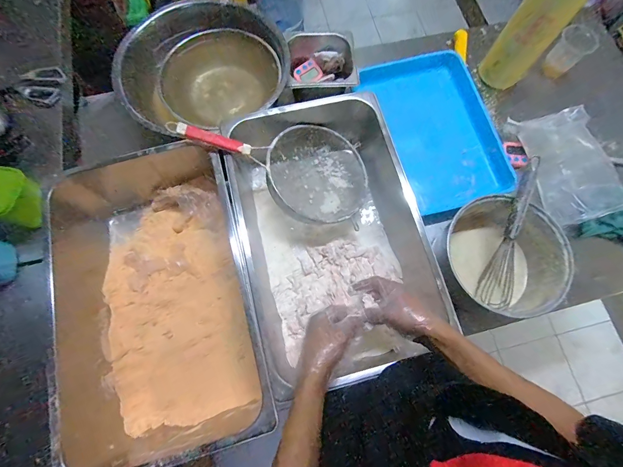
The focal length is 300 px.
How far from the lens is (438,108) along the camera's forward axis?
0.772m

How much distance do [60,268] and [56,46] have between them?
590mm

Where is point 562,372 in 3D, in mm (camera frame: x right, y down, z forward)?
(1148, 637, 1368)

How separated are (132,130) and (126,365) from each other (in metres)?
0.567

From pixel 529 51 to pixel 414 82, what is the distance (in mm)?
277

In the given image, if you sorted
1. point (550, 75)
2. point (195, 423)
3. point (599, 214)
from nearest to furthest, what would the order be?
point (195, 423), point (599, 214), point (550, 75)

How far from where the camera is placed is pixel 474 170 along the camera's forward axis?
2.433ft

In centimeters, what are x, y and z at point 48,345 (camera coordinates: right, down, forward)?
(-40.0, 17.0, 46.5)

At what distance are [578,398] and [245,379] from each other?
156.2cm

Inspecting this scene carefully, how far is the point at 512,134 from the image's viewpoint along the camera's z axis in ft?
2.481

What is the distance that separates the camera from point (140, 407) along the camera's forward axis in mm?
569

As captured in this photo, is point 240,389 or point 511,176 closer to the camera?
point 240,389

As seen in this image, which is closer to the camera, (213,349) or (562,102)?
(213,349)

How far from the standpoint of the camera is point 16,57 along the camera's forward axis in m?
0.726

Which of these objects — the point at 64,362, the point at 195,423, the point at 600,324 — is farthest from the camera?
the point at 600,324

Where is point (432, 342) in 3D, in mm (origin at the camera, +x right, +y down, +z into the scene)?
(175, 157, 433)

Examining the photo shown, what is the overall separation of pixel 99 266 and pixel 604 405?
197.9 centimetres

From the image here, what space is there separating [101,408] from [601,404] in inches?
73.62

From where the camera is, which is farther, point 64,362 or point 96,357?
point 96,357

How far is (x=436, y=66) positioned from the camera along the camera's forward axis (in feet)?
2.463

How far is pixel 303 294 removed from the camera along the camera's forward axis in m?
0.650

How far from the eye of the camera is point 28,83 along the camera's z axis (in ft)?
2.414

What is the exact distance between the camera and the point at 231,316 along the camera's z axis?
638 mm
